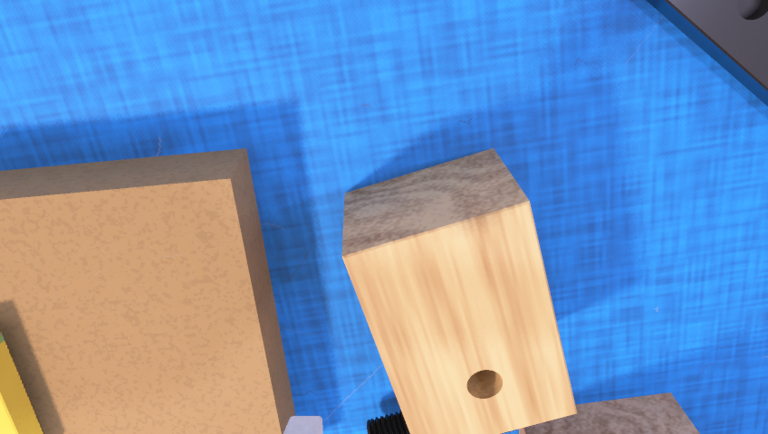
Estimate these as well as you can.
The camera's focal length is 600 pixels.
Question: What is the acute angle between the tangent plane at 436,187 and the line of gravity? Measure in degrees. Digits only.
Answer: 0

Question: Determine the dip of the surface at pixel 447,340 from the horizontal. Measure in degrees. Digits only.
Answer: 0

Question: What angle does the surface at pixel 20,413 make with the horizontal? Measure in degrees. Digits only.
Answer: 70

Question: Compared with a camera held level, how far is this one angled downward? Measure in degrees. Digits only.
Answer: 66

